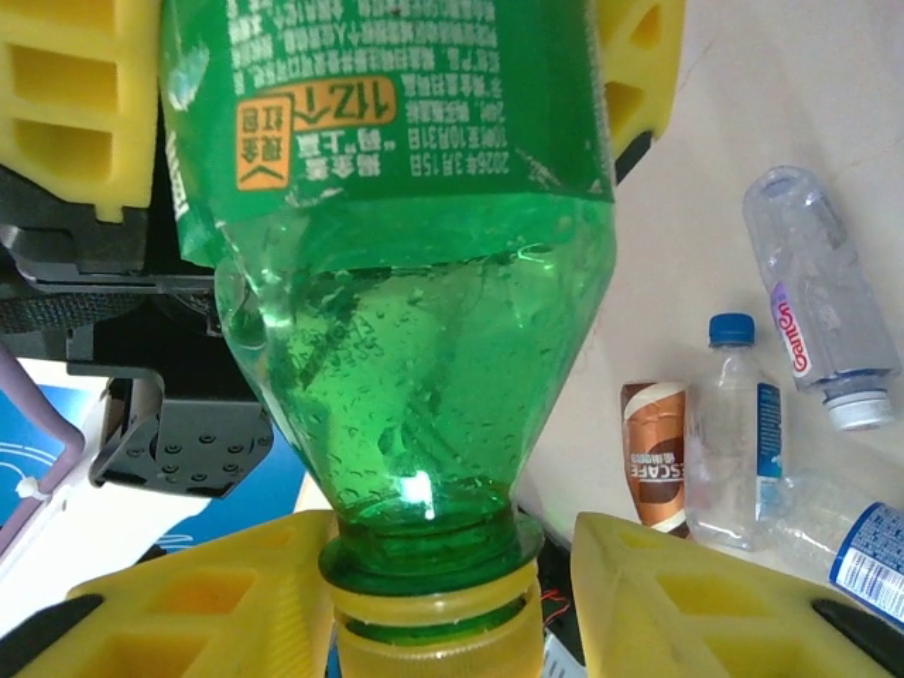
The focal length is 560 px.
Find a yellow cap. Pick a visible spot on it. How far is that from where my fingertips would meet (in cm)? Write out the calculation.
Where the fingertips would meet: at (457, 537), depth ≈ 9.4 cm
Yellow cap: at (424, 653), depth ≈ 7.1 cm
Forward = object depth - fingertip depth = 7.1 - 9.4 = -2.3 cm
Right of the fingertips ≈ -0.5 cm
Down from the fingertips ≈ 0.7 cm
Distance = sqrt(forward^2 + right^2 + down^2) = sqrt((-2.3)^2 + (-0.5)^2 + 0.7^2) = 2.5 cm
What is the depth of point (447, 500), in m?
0.07
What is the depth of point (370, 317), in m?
0.06
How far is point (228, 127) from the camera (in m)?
0.06
